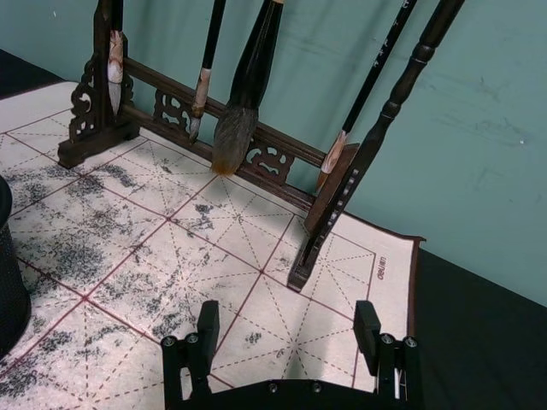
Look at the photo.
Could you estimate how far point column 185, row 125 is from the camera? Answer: Approx. 314 millimetres.
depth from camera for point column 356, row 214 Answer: Approx. 421 millimetres.
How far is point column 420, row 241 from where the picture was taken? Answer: Approx. 391 millimetres.
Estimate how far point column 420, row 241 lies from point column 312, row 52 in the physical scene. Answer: Approx. 244 millimetres.
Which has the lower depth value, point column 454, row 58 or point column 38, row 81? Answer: Point column 454, row 58.
